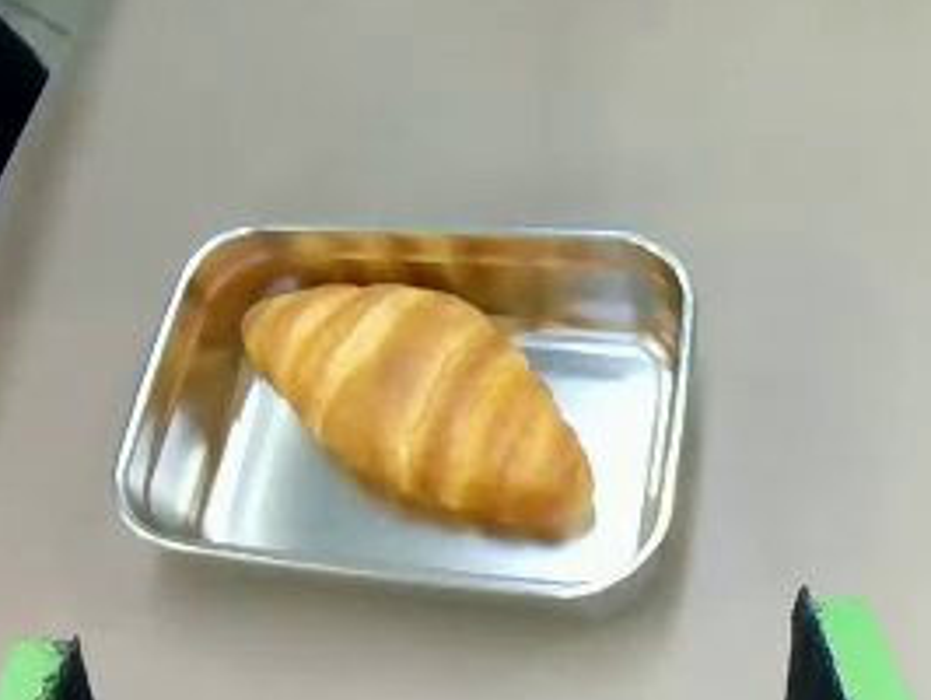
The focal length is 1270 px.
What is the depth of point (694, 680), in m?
0.385
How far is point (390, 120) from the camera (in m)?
0.545
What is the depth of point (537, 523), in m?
0.417
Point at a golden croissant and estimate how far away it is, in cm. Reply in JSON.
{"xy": [407, 383], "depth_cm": 42.1}
